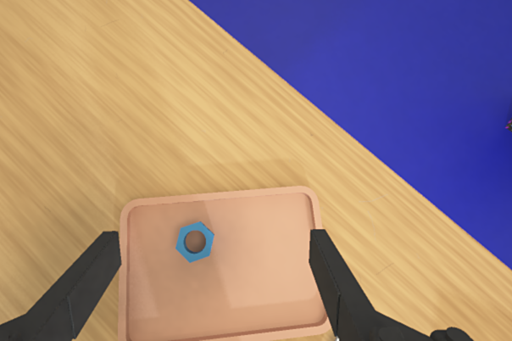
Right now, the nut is 11.4 centimeters from the gripper tips.
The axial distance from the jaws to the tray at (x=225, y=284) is 9.2 centimeters.
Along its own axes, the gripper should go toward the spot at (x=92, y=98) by 12.0 centimeters to the left and 4.3 centimeters up.
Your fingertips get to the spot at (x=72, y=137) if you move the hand 13.2 centimeters to the left, 1.2 centimeters up and 14.1 centimeters forward.
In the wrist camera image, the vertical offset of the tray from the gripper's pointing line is 9.1 centimeters down.
